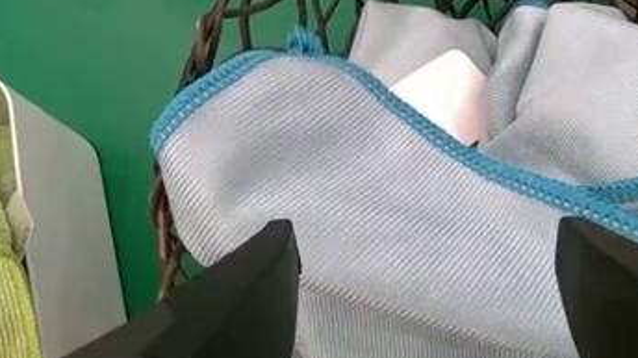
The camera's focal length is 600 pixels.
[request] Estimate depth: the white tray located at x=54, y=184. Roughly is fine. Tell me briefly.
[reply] 28 cm.
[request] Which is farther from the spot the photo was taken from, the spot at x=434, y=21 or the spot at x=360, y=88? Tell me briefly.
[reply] Probably the spot at x=434, y=21.
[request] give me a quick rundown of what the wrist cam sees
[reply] Grey ribbed cloths with blue stitched edging sit in a dark brown woven basket on a green surface. A white container holding something lime green is at the left edge, and a small white object pokes out among the cloths. Two dark gripper fingers reach in from the bottom left and the right.
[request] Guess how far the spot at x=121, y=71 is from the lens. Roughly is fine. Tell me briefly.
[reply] Looks like 36 cm.
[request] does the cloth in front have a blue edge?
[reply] Yes, blue stitched trim.
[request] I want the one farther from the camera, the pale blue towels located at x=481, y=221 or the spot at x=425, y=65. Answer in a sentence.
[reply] I'd go with the spot at x=425, y=65.
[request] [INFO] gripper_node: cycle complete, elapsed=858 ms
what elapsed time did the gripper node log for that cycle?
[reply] It logged 858 ms.
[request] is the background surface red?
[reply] No, it's green.
